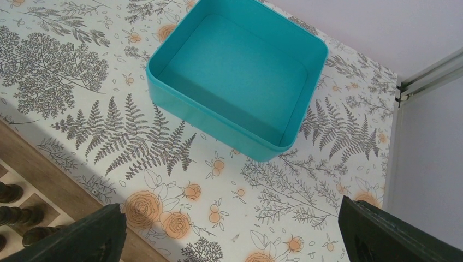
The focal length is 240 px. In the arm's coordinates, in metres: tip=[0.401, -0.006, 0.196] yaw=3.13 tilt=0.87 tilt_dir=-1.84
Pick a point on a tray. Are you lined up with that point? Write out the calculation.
Tray: pixel (235, 66)
Where the gripper would land if it went straight down: (191, 224)
Gap right in the picture ≈ 0.048 m
Gap up in the picture ≈ 0.215 m
Picture right, in the arm's axes = (cos(yaw), sin(yaw)) = (cos(3.13), sin(3.13)) = (-1.000, 0.012)
Picture up, in the arm's axes = (-sin(yaw), cos(yaw)) = (-0.012, -1.000)
Move = gap right × picture right + gap up × picture up = 0.048 × (-1.000, 0.012) + 0.215 × (-0.012, -1.000) = (-0.051, -0.214) m
New position = tip + move = (0.401, -0.006) + (-0.051, -0.214) = (0.350, -0.220) m
Length of the move = √((-0.051)² + (-0.214)²) = 0.220 m
Lined up (within 0.02 m)? 0.220 ≥ 0.02, so no
